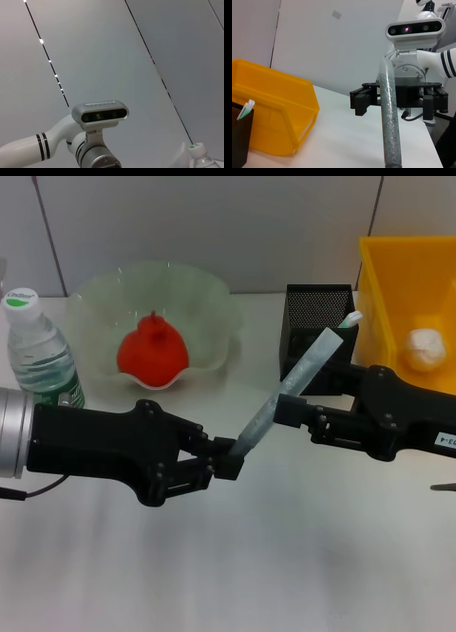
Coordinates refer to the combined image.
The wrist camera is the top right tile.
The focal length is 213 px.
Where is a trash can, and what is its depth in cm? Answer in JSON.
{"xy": [270, 112], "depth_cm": 36.8}
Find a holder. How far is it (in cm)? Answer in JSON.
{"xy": [239, 140], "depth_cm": 32.3}
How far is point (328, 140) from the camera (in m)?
0.501
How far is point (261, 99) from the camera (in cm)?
35.8
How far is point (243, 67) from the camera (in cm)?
49.4
